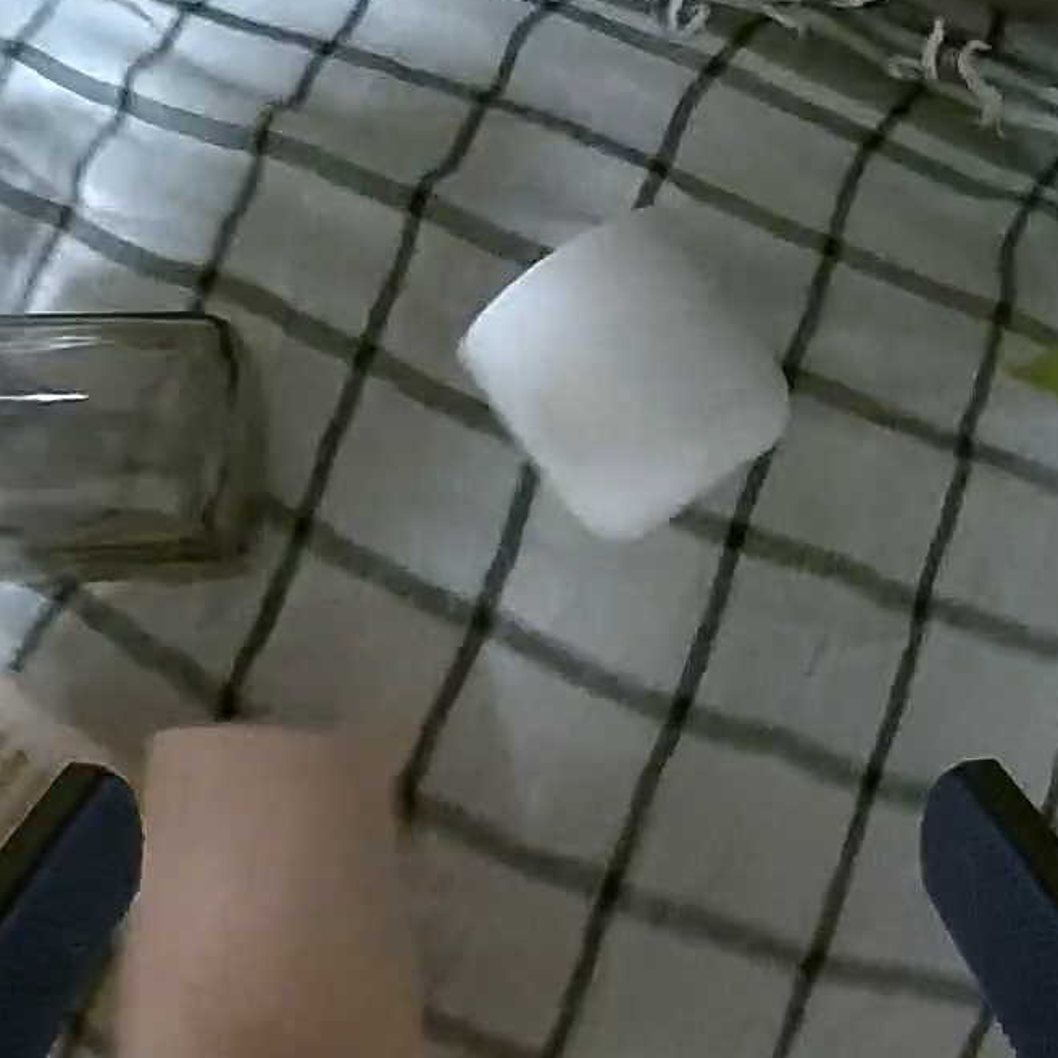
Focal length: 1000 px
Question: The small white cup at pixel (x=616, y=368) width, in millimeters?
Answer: ~61 millimeters

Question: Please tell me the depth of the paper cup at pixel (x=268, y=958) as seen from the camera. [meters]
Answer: ~0.178 meters

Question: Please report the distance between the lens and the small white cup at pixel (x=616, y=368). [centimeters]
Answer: ~22.7 centimeters

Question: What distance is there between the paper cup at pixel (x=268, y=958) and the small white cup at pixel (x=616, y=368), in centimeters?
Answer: ~14.9 centimeters

